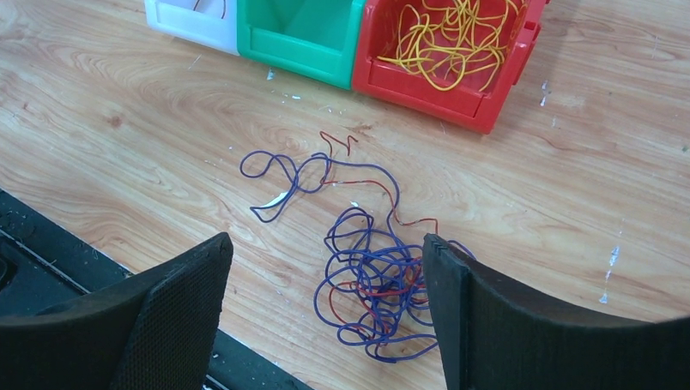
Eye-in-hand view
Can you tell how far the spot at (523, 347) is from the camera? Measure in centimetres. 6.8 centimeters
How distant is the spot at (12, 170) from the spot at (200, 271)? Measure in centimetres. 41.5 centimeters
Who is nearer to the camera, the spot at (187, 384) or the spot at (12, 170)? the spot at (187, 384)
